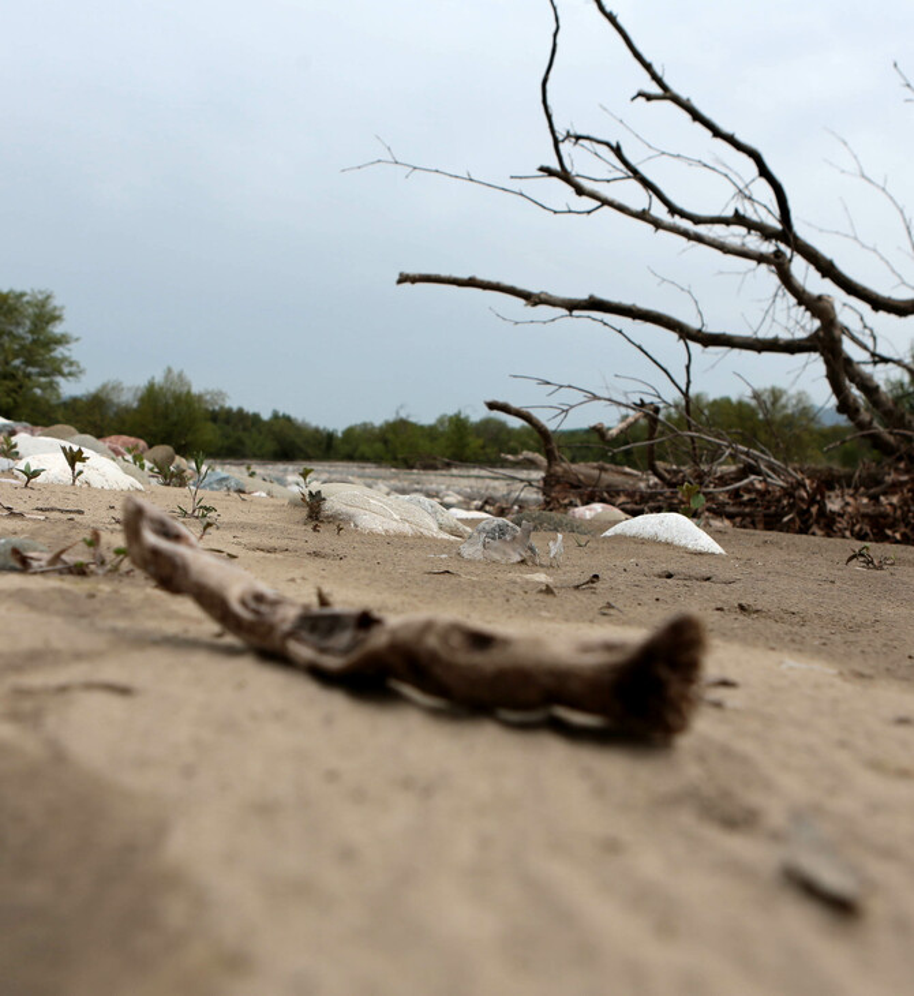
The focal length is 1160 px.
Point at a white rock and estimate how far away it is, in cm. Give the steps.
Pixel: (377, 512)
Opposite edges: (323, 495), (453, 538)
Span in the image = sqrt((453 - 323)^2 + (538 - 495)^2) = 137 px
Physical span: about 18.2 cm
Depth = focal length * physical span / span in the image = 1160 * 18.2 / 137 = 154.1 cm
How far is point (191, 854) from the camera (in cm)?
74.6
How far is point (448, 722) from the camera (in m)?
0.811
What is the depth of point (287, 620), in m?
0.859
